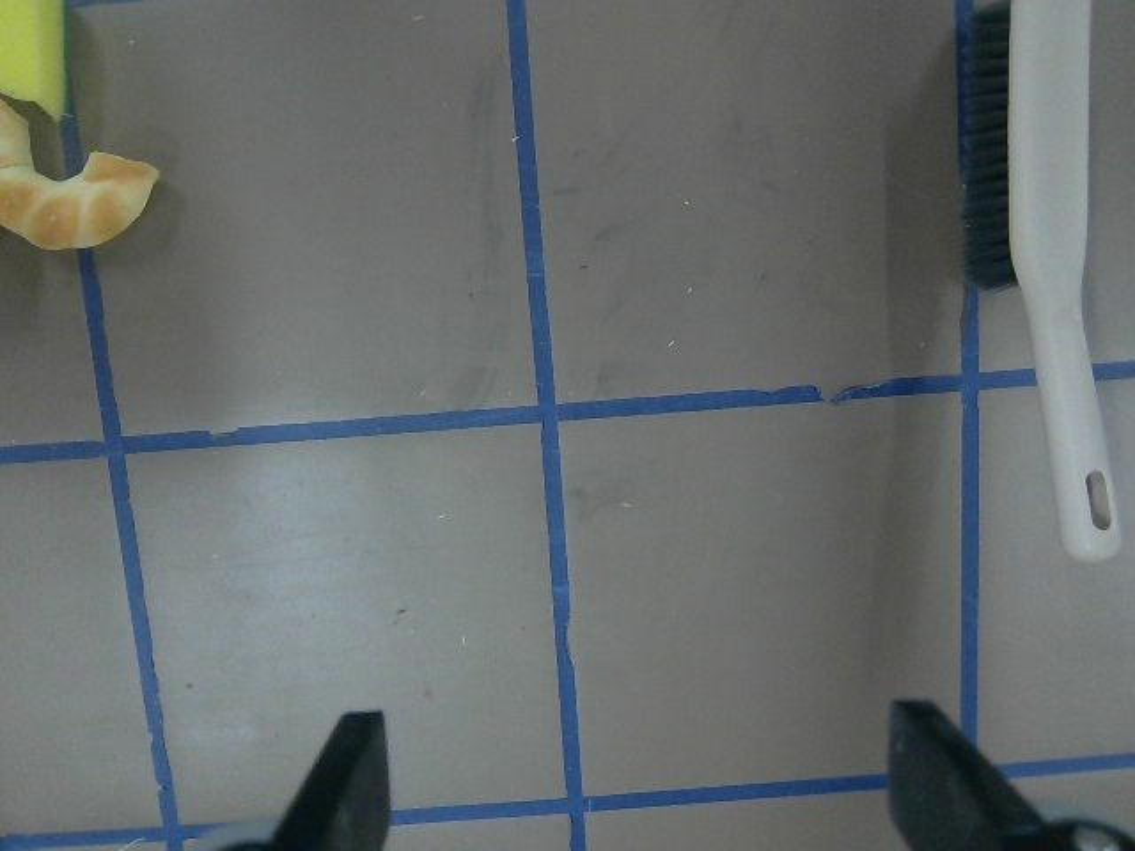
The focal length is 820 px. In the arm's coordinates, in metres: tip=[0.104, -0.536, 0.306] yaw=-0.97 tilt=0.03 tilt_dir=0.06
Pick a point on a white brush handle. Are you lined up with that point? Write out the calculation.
White brush handle: at (1050, 31)
Where the gripper would land: (588, 488)
Error right in the picture ≈ 0.225 m
Error up in the picture ≈ 0.226 m
Picture right, in the arm's axes = (cos(yaw), sin(yaw)) = (cos(-0.97), sin(-0.97)) = (0.565, -0.825)
Picture up, in the arm's axes = (-sin(yaw), cos(yaw)) = (0.825, 0.565)
Move = error right * picture right + error up * picture up = 0.225 * (0.565, -0.825) + 0.226 * (0.825, 0.565) = (0.314, -0.058) m
New position = tip + move = (0.104, -0.536) + (0.314, -0.058) = (0.418, -0.594) m
Length of the move = sqrt(0.314^2 + (-0.058)^2) = 0.319 m
Lined up (within 0.02 m)? 0.319 >= 0.02, so no
